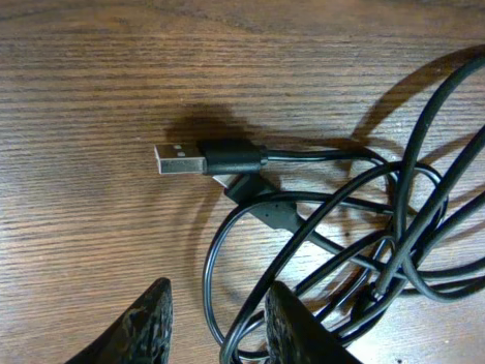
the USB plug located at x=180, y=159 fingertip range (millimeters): 41
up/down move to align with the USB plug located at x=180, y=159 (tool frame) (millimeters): up by 35
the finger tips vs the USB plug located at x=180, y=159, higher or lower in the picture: lower
